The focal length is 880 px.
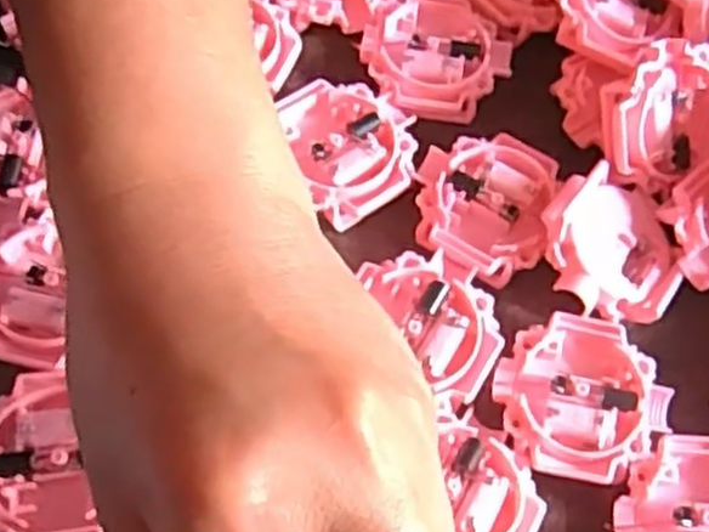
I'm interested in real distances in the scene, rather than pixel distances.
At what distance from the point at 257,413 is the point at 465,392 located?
0.12m

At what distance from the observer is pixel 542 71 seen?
0.34 m

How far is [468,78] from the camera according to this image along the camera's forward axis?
322mm

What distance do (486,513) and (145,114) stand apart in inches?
5.63

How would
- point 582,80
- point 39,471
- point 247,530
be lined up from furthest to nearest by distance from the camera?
point 582,80 → point 39,471 → point 247,530

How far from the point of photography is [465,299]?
283 mm

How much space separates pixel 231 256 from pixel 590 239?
142mm

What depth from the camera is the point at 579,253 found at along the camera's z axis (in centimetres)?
28.5

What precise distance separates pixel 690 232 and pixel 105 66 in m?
0.19

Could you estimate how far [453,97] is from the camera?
1.054 feet

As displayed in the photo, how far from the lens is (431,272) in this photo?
0.945ft

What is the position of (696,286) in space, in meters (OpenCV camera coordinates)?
(0.116, 0.007, 0.291)

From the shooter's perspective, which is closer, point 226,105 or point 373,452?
point 373,452

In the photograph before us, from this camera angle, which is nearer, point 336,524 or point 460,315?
point 336,524

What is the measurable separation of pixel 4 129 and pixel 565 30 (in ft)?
0.66

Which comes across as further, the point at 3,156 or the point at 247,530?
the point at 3,156

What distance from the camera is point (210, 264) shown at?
0.624ft

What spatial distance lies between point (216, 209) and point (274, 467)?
0.07 metres

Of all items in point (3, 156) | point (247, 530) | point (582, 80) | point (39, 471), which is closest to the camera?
point (247, 530)

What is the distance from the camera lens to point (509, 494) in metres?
0.26

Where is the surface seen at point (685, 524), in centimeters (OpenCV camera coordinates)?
(10.0, 7.8, 25.7)

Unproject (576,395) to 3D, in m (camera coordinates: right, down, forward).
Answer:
(0.070, 0.041, 0.273)

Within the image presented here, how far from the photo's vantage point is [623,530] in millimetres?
258
